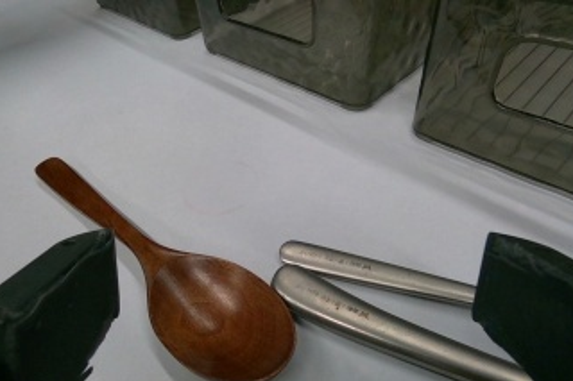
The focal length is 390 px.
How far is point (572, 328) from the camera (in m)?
0.064
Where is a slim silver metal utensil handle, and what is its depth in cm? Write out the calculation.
Position in the image: (328, 306)
Edge pixels: (408, 363), (423, 330)
Span in pixels = √((423 - 408)² + (363 - 330)²) = 36 px
True span ≈ 1.3 cm
Depth = focal length × true span / span in pixels = 390 × 1.3 / 36 = 14.1 cm
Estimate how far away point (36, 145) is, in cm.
24.6
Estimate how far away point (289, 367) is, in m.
0.134
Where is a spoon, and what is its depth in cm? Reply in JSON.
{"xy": [221, 317], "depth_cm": 12.8}
